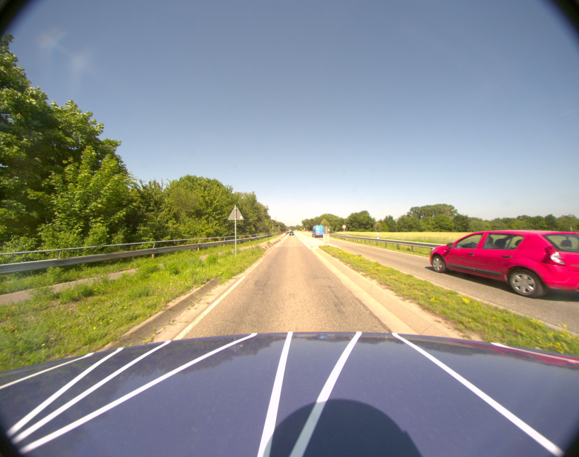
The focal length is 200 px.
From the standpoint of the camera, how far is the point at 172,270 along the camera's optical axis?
6889 mm

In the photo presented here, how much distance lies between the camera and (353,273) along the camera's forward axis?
740cm

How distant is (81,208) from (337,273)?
12568 millimetres

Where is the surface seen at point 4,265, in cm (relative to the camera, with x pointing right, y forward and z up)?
(-1024, 728, -125)

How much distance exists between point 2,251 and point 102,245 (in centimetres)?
281

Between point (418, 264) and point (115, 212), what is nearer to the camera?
point (418, 264)

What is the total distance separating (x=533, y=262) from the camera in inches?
191

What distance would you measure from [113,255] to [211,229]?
35.6 ft

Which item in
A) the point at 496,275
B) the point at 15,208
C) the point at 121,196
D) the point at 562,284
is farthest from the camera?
the point at 121,196

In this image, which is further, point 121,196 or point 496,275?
point 121,196

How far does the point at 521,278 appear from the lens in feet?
14.8

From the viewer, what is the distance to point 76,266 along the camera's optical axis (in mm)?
8289

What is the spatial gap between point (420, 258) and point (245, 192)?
127 ft

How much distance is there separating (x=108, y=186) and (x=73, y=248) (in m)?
3.37

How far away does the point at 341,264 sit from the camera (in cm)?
941

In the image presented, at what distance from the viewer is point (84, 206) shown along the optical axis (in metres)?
10.5

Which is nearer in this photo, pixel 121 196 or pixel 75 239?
pixel 75 239

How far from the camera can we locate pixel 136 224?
1489cm

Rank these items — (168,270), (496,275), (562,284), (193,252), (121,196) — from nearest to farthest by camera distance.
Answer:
1. (562,284)
2. (496,275)
3. (168,270)
4. (121,196)
5. (193,252)

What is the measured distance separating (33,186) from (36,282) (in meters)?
5.48

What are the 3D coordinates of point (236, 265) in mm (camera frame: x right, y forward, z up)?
(-2352, 8888, -1519)

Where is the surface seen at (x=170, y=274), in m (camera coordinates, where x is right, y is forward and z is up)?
(-4.08, 6.92, -1.48)

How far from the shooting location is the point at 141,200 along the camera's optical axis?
19.2 m
